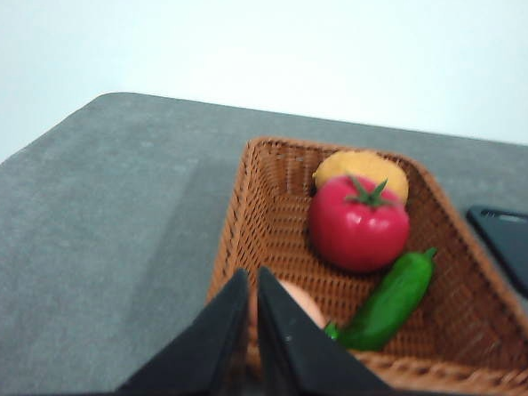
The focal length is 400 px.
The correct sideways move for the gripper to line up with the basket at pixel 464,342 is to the right.
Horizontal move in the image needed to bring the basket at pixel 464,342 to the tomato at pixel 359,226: left.
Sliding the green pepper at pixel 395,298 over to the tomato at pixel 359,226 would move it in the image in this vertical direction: up.
